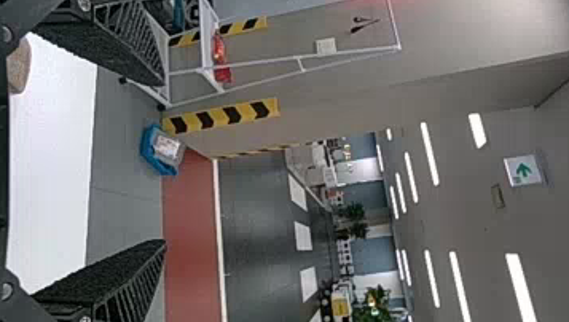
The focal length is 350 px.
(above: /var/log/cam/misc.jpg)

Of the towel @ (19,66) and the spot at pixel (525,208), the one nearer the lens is the towel @ (19,66).
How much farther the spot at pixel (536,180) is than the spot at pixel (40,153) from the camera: 213 cm.
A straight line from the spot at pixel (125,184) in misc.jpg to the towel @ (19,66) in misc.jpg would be 162 cm long.
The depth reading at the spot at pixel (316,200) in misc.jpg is 1108 cm.
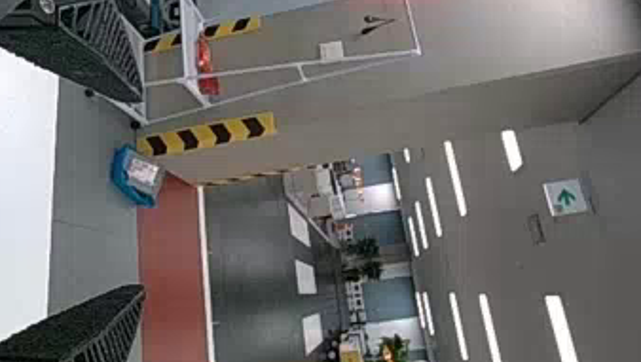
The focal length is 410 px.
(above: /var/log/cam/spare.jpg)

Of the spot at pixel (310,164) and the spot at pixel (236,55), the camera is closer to the spot at pixel (236,55).
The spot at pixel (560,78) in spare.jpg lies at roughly 217 cm from the camera.
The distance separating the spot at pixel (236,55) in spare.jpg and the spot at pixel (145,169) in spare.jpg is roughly 82 cm.
